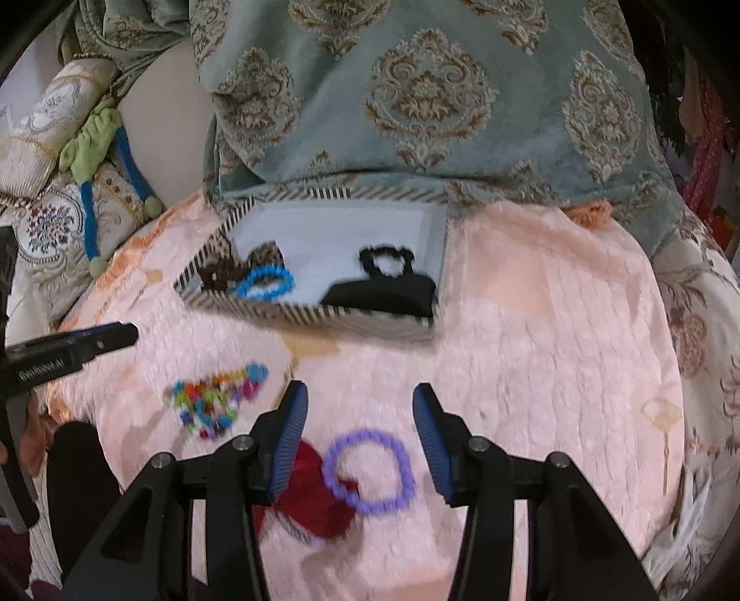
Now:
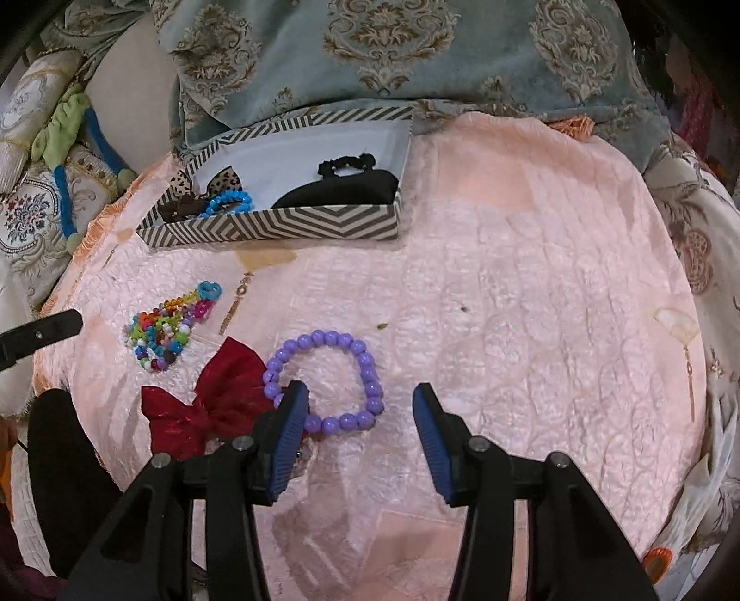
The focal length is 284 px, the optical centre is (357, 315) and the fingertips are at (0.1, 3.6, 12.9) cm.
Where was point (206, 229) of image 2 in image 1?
[252, 306]
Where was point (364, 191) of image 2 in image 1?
[407, 301]
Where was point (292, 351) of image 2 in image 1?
[343, 445]
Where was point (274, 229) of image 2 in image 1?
[321, 322]
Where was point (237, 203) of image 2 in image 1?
[278, 279]
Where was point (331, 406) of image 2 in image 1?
[373, 490]
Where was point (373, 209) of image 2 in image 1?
[415, 322]
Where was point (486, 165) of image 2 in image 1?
[511, 262]
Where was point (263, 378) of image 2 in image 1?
[322, 469]
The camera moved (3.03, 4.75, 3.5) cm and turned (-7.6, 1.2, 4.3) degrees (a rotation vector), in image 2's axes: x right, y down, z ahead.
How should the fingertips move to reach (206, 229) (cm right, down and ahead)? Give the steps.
Same point in image 1: (252, 306)
Lens distortion: too large to triangulate
Depth ~ 24.1 cm
Right of the camera ~ -14.8 cm
Down from the camera ~ -8.5 cm
From the fingertips = (right, down, depth) - fingertips = (-14.8, -8.5, 24.1) - (0.1, 3.6, 12.9) = (-14.9, -12.1, 11.2) cm
If I closed now, would that point be between the fingertips? no
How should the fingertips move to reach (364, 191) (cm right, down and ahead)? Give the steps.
Same point in image 1: (407, 301)
Lens distortion: too large to triangulate
Depth ~ 20.1 cm
Right of the camera ~ 0.5 cm
Down from the camera ~ -9.5 cm
From the fingertips = (right, down, depth) - fingertips = (0.5, -9.5, 20.1) - (0.1, 3.6, 12.9) = (0.4, -13.1, 7.2) cm
If I closed now, would that point be between the fingertips? no
